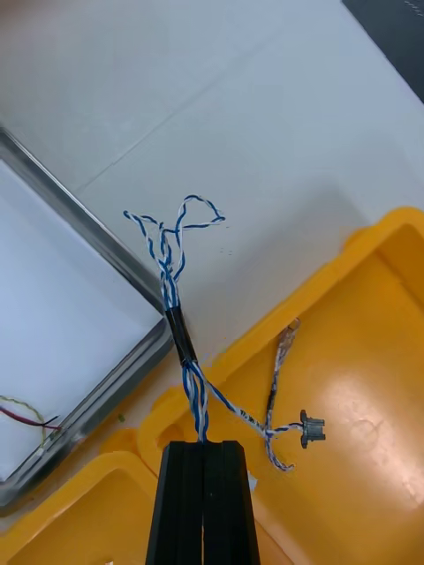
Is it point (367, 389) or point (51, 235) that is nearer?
point (51, 235)

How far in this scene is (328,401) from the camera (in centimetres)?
34.6

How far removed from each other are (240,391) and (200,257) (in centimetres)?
13.6

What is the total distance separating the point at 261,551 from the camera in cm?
31.6

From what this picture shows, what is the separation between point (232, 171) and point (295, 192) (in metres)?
0.066

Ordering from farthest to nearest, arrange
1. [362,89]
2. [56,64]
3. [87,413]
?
[362,89] → [56,64] → [87,413]

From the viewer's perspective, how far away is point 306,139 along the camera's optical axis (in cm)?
35.0

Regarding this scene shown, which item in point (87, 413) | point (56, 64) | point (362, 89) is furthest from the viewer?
point (362, 89)

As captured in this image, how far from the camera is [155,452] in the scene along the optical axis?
27.0cm

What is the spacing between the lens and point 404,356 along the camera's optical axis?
35.3 centimetres

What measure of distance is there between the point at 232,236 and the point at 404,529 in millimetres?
344

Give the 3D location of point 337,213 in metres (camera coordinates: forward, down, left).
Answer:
(0.352, -0.070, -0.135)

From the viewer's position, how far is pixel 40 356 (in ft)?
1.065

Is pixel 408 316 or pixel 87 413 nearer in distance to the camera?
pixel 87 413

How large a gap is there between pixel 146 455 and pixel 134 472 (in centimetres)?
1.5

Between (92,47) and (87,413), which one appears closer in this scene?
(87,413)

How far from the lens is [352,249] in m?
0.282

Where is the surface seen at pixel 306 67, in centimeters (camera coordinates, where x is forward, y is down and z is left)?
(35.1, -21.9, -10.3)

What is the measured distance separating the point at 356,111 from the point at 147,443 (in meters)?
0.371

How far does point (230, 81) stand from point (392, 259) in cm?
24.0

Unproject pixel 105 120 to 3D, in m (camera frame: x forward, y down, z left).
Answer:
(0.335, -0.156, 0.095)

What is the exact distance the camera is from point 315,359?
0.346 m

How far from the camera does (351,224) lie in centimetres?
35.3
